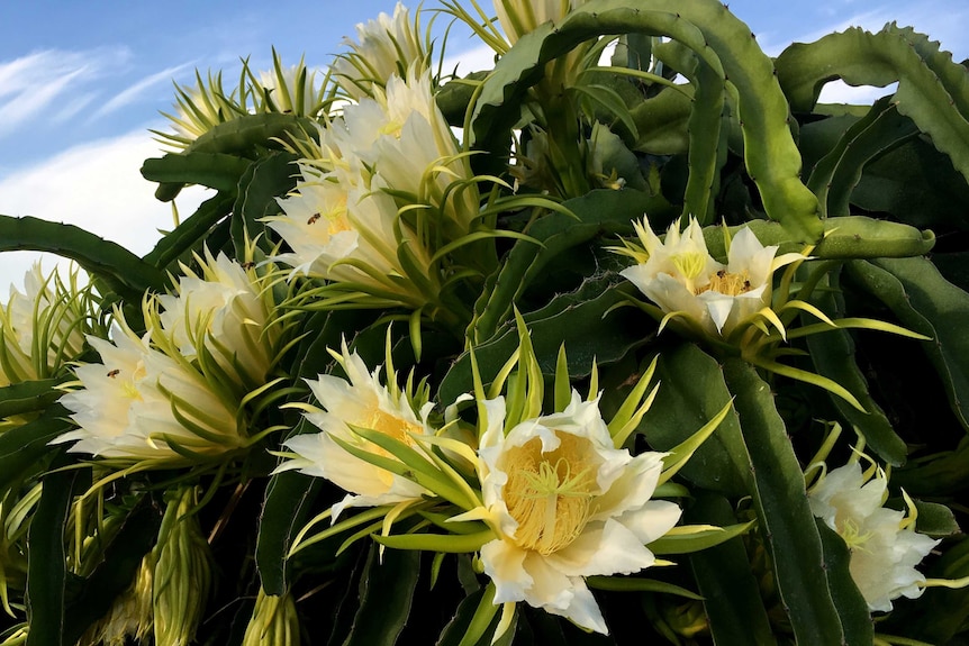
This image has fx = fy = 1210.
To grasp the white petal near [603, 552], the gripper must open about 0.05 metres.
To grasp the flower center near [550, 492], the gripper must open about 0.09 metres.
The estimated distance from the flower center near [550, 492] to the white petal near [603, 552] is 0.08 metres.
